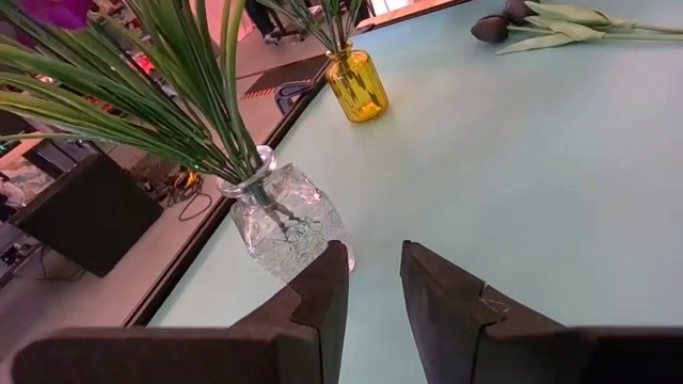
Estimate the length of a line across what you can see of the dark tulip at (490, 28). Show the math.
Actual size: about 4.2 cm
Opposite edges: (472, 28), (506, 28)
Apparent size = 506 - 472 = 34 px
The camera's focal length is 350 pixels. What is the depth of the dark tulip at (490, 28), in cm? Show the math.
Depth = focal length * actual size / apparent size = 350 * 4.2 / 34 = 43.2 cm
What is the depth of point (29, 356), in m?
0.04
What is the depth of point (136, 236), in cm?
240.8
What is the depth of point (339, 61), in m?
0.42
